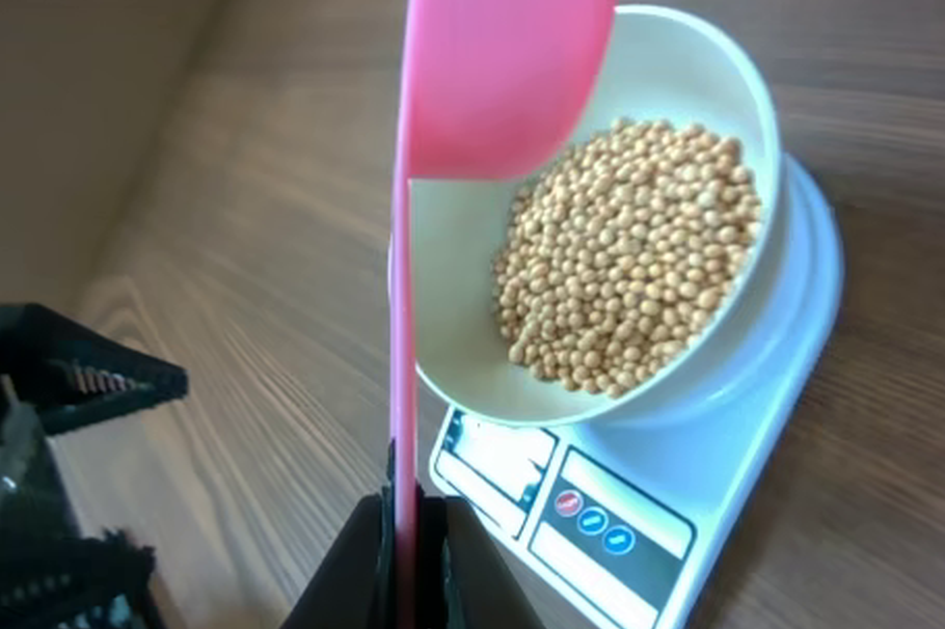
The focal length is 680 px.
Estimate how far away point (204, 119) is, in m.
0.805
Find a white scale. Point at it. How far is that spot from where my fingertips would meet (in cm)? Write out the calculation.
Where the fingertips would meet: at (415, 528), depth: about 9.5 cm
White scale: at (611, 499), depth: about 28.8 cm
Ahead = object depth - fingertip depth = 28.8 - 9.5 = 19.3 cm
Right of the fingertips: about 8.4 cm
Down from the fingertips: about 5.9 cm
Total distance = sqrt(ahead^2 + right^2 + down^2) = sqrt(19.3^2 + 8.4^2 + 5.9^2) = 21.9 cm
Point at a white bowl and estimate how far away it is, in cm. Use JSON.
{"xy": [680, 75], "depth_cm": 26.0}
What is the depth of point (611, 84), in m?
0.289
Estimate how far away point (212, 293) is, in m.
0.650
